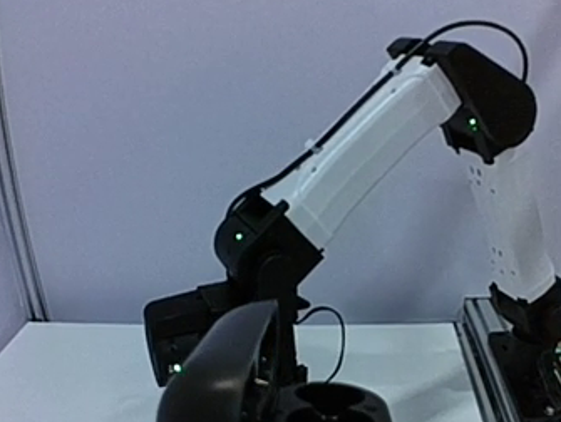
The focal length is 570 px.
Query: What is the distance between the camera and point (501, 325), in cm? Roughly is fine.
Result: Roughly 80cm
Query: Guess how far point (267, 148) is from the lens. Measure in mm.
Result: Roughly 829mm
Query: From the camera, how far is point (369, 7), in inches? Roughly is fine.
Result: Roughly 30in
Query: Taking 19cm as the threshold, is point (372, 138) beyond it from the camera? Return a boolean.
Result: True
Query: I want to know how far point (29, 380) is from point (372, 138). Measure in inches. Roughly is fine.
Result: Roughly 24in
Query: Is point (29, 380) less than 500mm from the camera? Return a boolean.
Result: False
